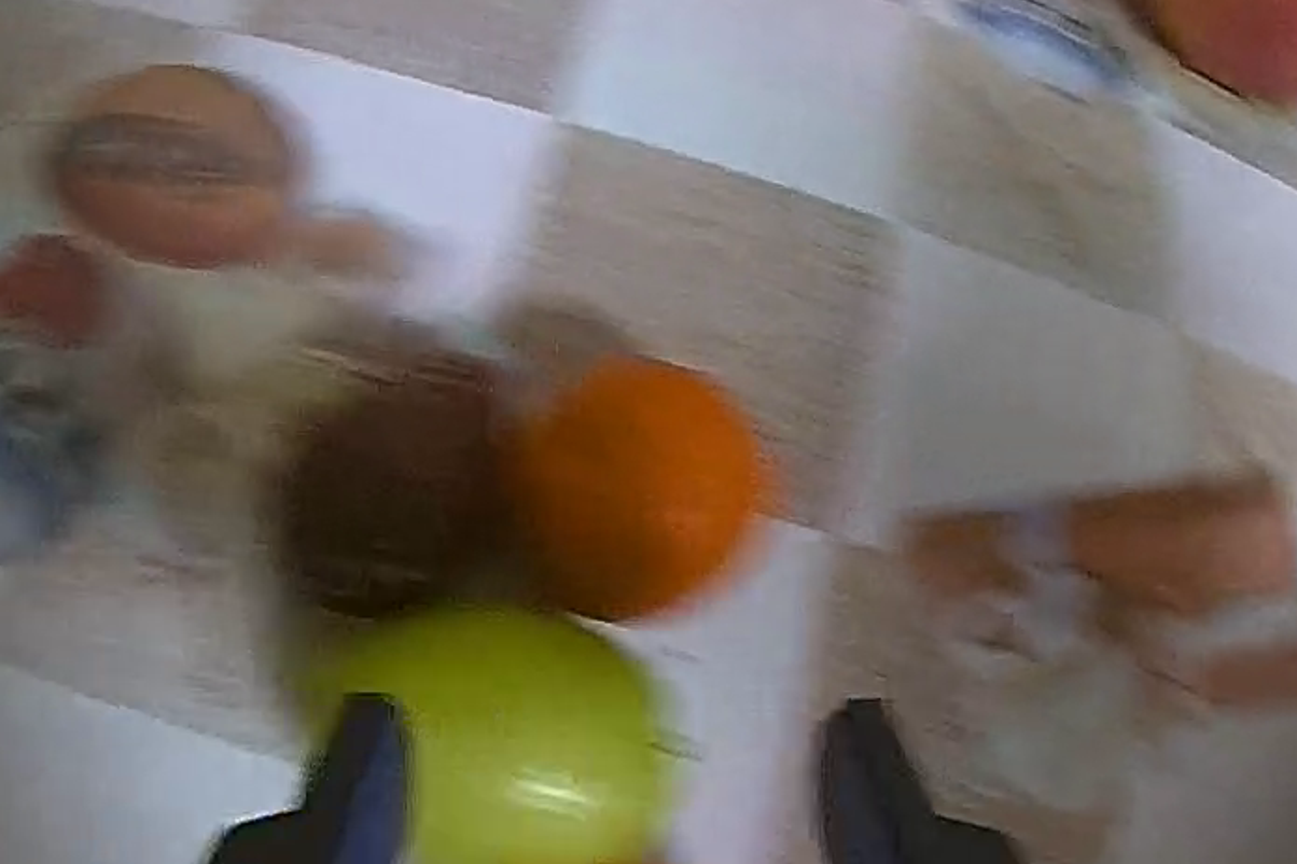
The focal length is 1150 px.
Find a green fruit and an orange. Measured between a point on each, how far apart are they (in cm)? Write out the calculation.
Green fruit: at (536, 738), depth ≈ 14.1 cm
Orange: at (639, 486), depth ≈ 15.8 cm
Difference in the image plane ≈ 3.4 cm
Depth difference = 15.8 − 14.1 = 1.7 cm
Distance = √(difference in the image plane² + depth difference²) = √(3.4² + 1.7²) = 3.8 cm
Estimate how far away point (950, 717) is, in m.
0.187
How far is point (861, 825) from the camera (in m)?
0.096
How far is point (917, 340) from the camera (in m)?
0.205
